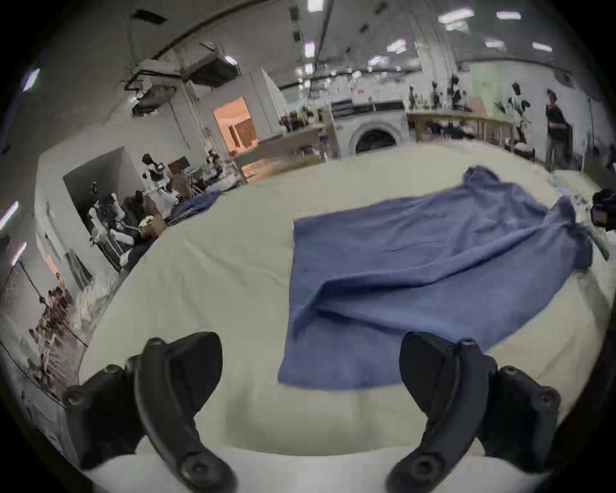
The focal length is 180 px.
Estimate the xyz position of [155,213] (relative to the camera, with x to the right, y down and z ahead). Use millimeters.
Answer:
(-3644, -802, 3325)

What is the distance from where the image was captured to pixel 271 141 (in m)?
1.291

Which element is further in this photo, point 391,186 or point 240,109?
point 240,109

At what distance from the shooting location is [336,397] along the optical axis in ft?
0.468

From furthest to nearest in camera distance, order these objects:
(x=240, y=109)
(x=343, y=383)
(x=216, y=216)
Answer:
(x=240, y=109) > (x=216, y=216) > (x=343, y=383)

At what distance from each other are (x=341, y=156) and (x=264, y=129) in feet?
16.681

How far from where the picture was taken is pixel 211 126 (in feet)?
14.921

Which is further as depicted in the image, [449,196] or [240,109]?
[240,109]

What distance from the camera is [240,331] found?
234 mm

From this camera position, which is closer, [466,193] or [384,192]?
[466,193]

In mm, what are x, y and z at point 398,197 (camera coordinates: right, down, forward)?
(220, -122, 401)

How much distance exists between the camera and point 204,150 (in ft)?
14.754

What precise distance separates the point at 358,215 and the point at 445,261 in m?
0.190

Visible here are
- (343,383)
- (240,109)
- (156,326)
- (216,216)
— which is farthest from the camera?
(240,109)

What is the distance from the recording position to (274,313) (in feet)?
0.808

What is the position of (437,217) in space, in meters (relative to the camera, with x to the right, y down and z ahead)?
(0.239, -0.056, 0.282)

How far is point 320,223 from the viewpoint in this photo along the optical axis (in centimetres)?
36.7

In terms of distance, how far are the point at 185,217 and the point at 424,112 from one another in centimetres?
173.5

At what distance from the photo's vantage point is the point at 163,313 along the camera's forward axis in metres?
0.297

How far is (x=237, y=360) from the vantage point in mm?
198

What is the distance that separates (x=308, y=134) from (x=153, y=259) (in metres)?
1.246

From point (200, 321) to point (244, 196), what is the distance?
0.593m

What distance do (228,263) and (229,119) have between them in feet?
20.911
